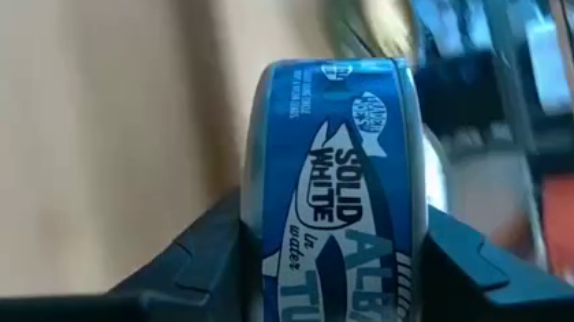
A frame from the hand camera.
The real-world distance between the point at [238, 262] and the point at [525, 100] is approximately 2.95 m.
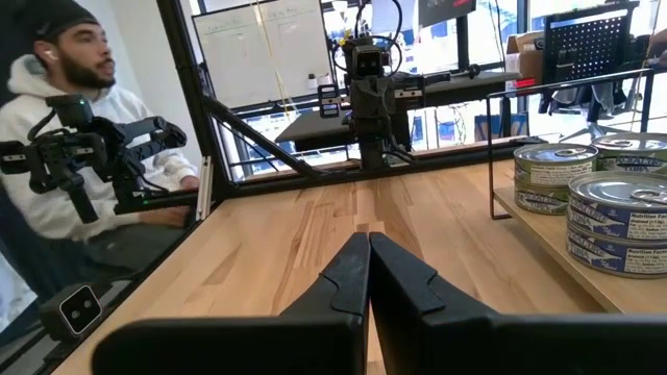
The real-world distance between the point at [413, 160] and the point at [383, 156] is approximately 0.07 m.
